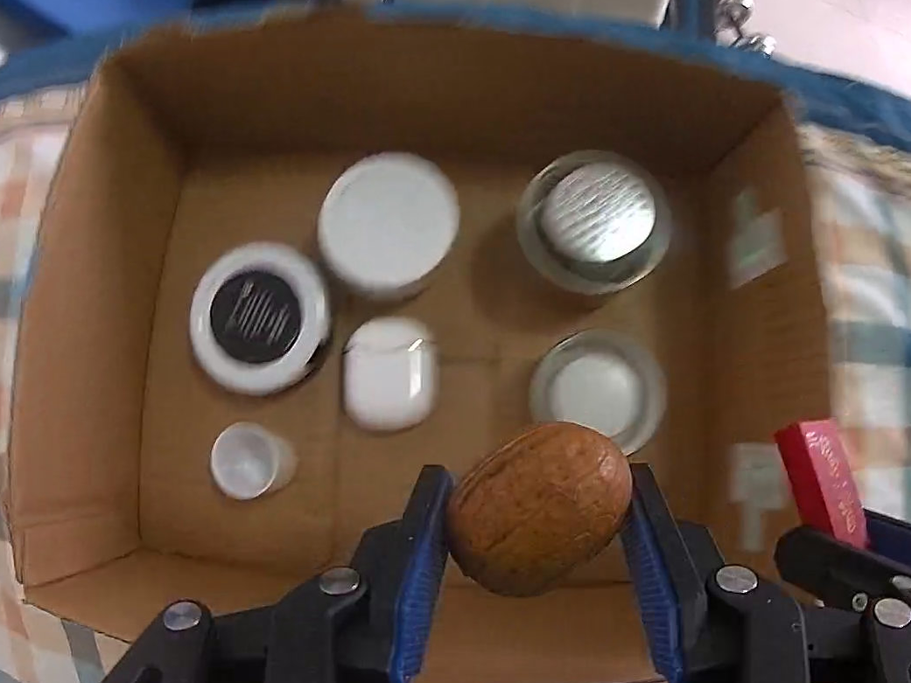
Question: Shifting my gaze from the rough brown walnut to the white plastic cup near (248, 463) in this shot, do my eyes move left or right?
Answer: left

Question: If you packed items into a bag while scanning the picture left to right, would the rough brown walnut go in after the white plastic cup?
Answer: yes

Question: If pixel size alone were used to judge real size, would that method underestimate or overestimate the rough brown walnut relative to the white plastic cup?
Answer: overestimate

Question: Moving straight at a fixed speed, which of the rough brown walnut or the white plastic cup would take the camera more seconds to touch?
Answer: the white plastic cup

